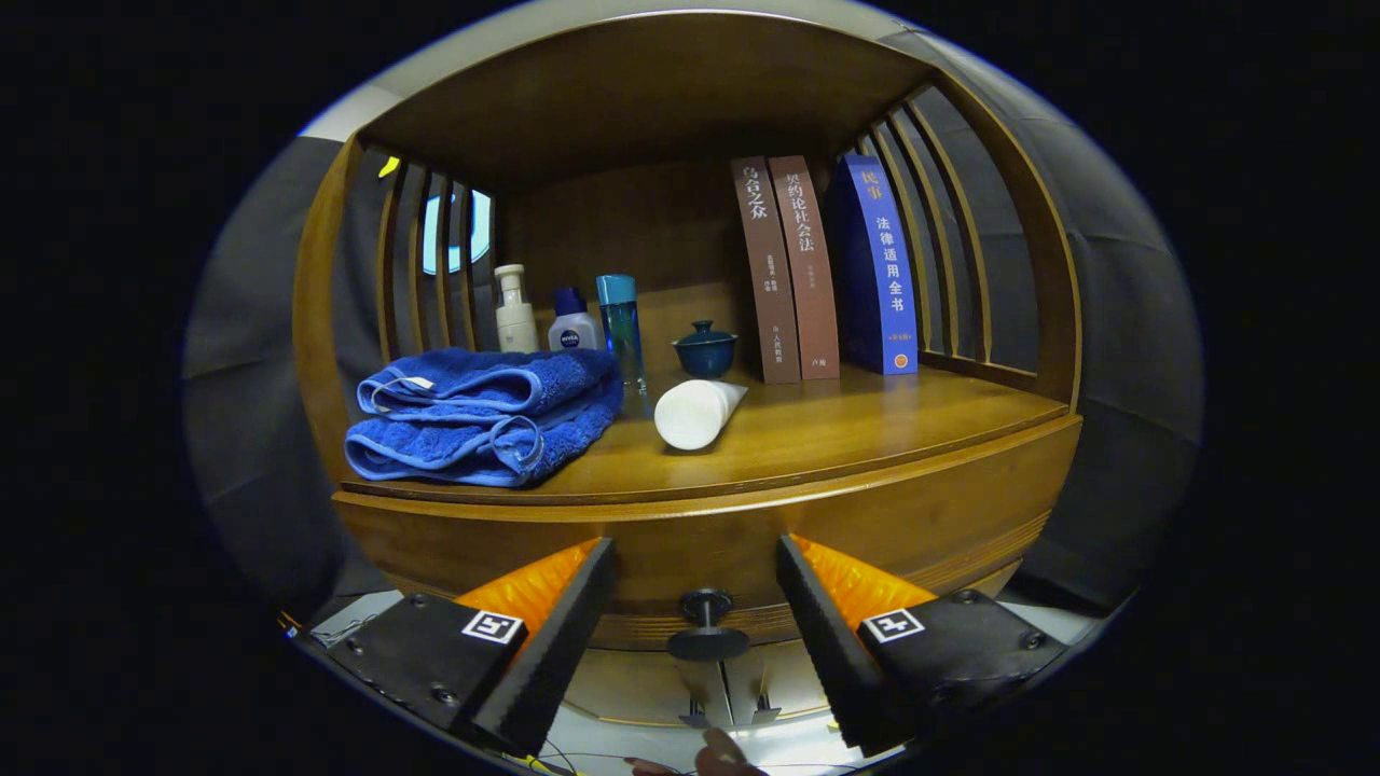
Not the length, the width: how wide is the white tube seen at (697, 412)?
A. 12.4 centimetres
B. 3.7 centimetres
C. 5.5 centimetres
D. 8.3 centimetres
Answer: B.
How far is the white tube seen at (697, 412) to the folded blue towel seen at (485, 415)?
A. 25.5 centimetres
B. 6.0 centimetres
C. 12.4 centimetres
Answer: C.
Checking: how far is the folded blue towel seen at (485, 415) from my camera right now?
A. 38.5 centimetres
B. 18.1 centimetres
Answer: B.
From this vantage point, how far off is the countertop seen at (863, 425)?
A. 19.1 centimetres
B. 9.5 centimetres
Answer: A.
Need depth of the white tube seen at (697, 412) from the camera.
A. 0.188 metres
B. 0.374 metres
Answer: A.
